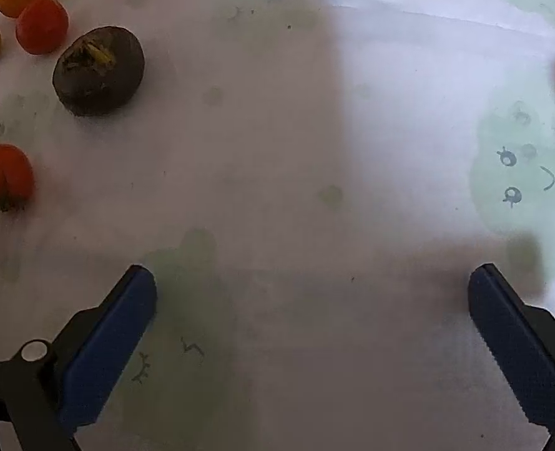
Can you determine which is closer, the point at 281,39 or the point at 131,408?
the point at 131,408

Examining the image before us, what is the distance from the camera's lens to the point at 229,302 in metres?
0.117

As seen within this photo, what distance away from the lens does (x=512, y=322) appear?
79mm

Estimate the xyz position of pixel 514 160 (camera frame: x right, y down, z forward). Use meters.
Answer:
(0.086, -0.021, 0.119)

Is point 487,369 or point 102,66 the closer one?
point 487,369

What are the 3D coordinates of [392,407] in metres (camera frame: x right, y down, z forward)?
(0.033, 0.057, 0.104)

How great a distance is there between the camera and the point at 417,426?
0.101m

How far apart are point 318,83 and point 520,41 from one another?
10.0cm

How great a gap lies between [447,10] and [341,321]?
0.141 meters

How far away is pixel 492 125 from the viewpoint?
0.124 m

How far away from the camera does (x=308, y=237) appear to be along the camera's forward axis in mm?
120

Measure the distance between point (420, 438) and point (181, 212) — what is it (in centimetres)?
10.6

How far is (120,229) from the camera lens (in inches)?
4.99

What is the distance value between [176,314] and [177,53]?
104 mm

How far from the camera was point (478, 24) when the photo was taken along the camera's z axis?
5.40 inches

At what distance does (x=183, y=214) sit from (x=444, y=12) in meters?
0.140

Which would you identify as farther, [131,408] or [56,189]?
[56,189]

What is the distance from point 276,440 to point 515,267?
9.4cm

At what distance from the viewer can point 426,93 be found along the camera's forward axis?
5.11 inches

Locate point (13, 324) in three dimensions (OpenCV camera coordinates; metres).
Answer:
(-0.103, 0.043, 0.121)

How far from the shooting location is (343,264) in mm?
117
